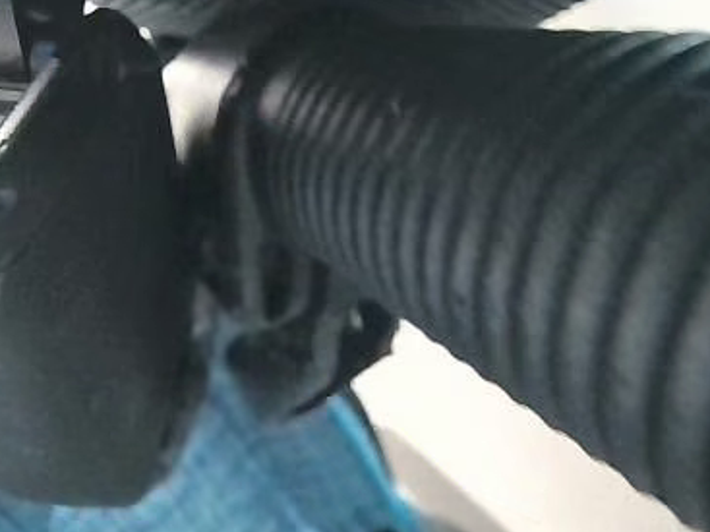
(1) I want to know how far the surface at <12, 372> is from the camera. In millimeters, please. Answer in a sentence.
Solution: The surface at <12, 372> has a depth from the camera of 61 millimeters.
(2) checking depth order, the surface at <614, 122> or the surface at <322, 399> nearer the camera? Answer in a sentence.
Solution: Of the surface at <614, 122> and the surface at <322, 399>, the lower depth value goes to the surface at <614, 122>.
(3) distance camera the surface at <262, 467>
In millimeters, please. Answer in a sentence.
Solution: In this image, the depth of the surface at <262, 467> is roughly 137 millimeters.
